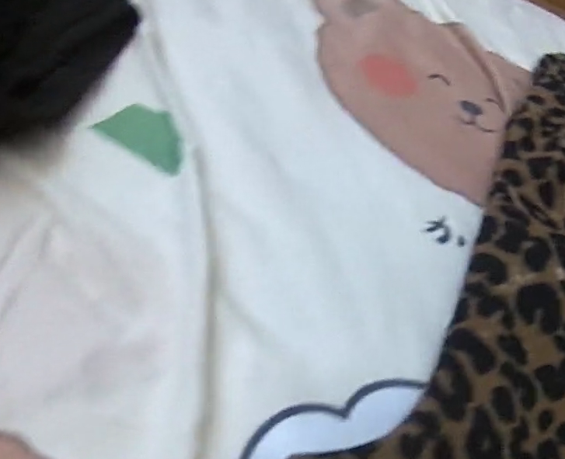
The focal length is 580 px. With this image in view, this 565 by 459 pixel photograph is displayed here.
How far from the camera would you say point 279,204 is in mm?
275

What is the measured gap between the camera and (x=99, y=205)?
0.25 meters

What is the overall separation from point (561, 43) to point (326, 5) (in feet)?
0.79

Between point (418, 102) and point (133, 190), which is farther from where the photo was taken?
point (418, 102)

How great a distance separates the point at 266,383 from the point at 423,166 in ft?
0.52

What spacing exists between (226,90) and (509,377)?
7.94 inches

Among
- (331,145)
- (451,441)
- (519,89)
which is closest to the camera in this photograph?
(451,441)

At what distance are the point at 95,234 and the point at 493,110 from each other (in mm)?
267

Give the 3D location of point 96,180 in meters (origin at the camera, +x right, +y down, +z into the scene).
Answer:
(-0.084, -0.025, 0.256)

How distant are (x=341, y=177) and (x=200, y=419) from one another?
0.14 meters

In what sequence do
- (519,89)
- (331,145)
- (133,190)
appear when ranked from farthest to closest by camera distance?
(519,89)
(331,145)
(133,190)

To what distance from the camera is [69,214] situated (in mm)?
242

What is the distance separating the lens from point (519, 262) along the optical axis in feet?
0.88

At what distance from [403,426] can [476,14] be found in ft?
1.20

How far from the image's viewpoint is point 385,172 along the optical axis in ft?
1.00

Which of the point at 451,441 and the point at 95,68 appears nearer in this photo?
the point at 451,441

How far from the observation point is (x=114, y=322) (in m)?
0.22

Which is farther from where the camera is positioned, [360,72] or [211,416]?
[360,72]

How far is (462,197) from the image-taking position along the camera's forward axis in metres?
0.31

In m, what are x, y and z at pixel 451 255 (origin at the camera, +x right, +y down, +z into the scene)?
(0.087, 0.010, 0.288)

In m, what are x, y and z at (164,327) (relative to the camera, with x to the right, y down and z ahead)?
(-0.048, 0.039, 0.227)

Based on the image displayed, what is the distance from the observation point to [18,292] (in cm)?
21.6

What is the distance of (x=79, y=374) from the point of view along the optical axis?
0.679 ft
